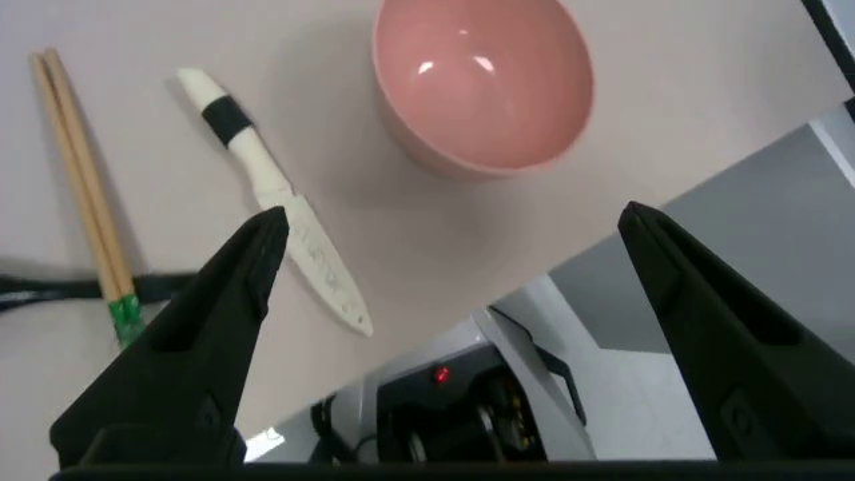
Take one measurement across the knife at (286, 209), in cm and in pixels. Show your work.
Actual size ≈ 21.1 cm
Edges: (197, 68), (366, 336)
Apparent size = √((366 − 197)² + (336 − 68)²) = 317 px
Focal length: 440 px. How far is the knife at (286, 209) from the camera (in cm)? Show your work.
Distance from the camera = focal length × actual size ÷ apparent size = 440 × 21.1 ÷ 317 = 29.3 cm
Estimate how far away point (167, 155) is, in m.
0.284
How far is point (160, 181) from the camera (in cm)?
28.0
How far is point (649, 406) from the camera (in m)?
1.217
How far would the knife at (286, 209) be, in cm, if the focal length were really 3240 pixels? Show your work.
Distance from the camera = focal length × actual size ÷ apparent size = 3240 × 21.1 ÷ 317 = 215.7 cm
